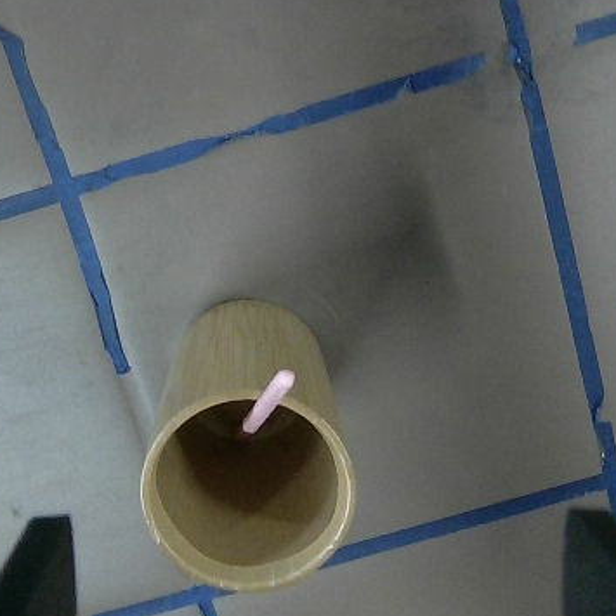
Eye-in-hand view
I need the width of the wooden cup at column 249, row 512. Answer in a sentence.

The real-world width of the wooden cup at column 249, row 512 is close to 7.5 cm.

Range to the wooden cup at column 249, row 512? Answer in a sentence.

The z-distance from the camera to the wooden cup at column 249, row 512 is 35.3 cm.

